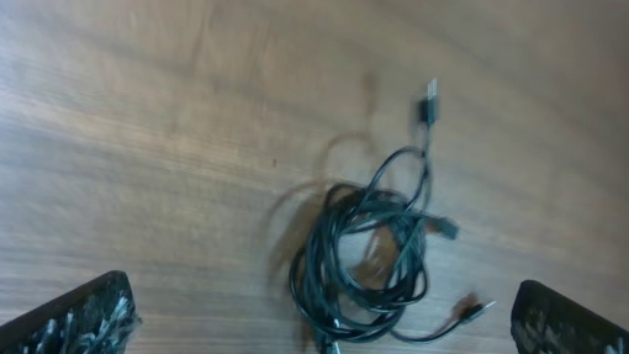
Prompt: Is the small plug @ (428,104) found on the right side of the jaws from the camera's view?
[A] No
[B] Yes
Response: B

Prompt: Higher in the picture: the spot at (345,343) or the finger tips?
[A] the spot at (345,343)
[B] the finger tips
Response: B

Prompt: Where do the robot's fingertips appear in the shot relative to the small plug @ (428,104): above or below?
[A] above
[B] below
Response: B

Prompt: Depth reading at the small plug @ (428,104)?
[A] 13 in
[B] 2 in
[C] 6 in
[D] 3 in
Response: A

